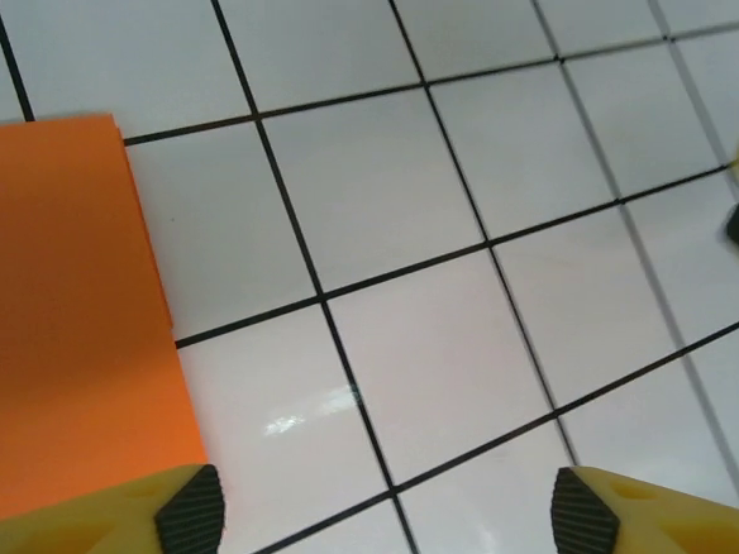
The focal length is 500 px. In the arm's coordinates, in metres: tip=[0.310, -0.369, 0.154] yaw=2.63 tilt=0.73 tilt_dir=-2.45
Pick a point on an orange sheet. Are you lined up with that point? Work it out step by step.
Orange sheet: pixel (85, 410)
Going straight down, the gripper lands at: (288, 444)
Gap right in the image: about -0.086 m
Gap up in the image: about 0.015 m
Image right, in the arm's axes = (cos(yaw), sin(yaw)) = (cos(2.63), sin(2.63)) = (-0.872, 0.490)
Image up, in the arm's axes = (-sin(yaw), cos(yaw)) = (-0.490, -0.872)
Move = gap right * image right + gap up * image up = -0.086 * (-0.872, 0.490) + 0.015 * (-0.490, -0.872) = (0.068, -0.055) m
New position = tip + move = (0.310, -0.369) + (0.068, -0.055) = (0.378, -0.424) m
Distance to move = sqrt(0.068^2 + (-0.055)^2) = 0.087 m
Lined up (within 0.02 m)? 0.087 >= 0.02, so no
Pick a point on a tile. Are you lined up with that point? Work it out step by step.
Tile: pixel (380, 203)
Going straight down, the gripper lands at: (288, 444)
Gap right in the image: about 0.044 m
Gap up in the image: about 0.123 m
Image right, in the arm's axes = (cos(yaw), sin(yaw)) = (cos(2.63), sin(2.63)) = (-0.872, 0.490)
Image up, in the arm's axes = (-sin(yaw), cos(yaw)) = (-0.490, -0.872)
Move = gap right * image right + gap up * image up = 0.044 * (-0.872, 0.490) + 0.123 * (-0.490, -0.872) = (-0.099, -0.086) m
New position = tip + move = (0.310, -0.369) + (-0.099, -0.086) = (0.211, -0.455) m
Distance to move = sqrt((-0.099)^2 + (-0.086)^2) = 0.131 m
Lined up (within 0.02 m)? 0.131 >= 0.02, so no
